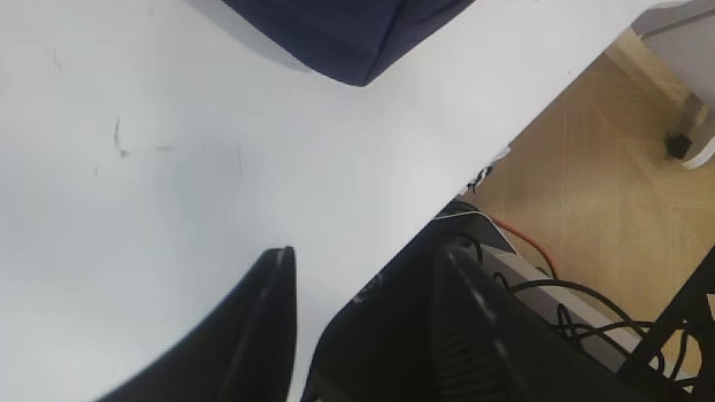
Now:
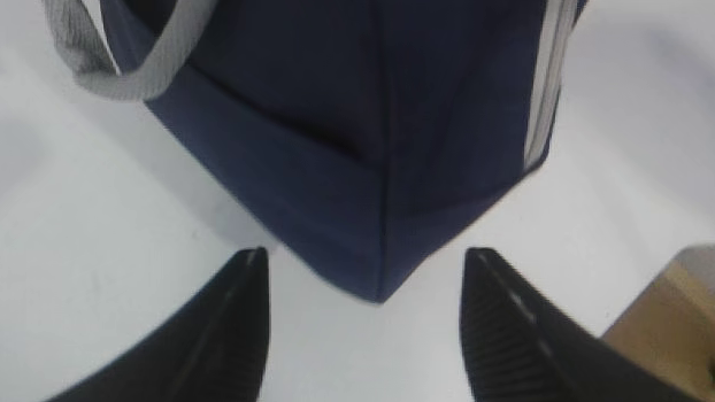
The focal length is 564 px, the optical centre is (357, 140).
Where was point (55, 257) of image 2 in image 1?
[16, 43]
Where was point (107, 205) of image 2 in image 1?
out of view
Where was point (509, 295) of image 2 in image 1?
on the gripper
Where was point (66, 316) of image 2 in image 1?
[40, 99]
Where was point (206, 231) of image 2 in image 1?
[168, 12]
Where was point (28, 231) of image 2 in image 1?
out of view
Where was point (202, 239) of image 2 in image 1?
[165, 20]
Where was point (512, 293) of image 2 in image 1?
on the gripper
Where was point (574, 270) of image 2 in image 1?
[541, 37]
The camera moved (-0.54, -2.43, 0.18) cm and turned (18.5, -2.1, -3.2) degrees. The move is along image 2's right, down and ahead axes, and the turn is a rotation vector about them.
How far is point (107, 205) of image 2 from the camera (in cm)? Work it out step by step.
In image 1: out of view, so can't triangulate
Depth ≈ 32.3 cm
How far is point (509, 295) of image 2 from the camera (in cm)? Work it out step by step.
In image 1: it moves with the camera, so can't triangulate
Depth ≈ 9.4 cm
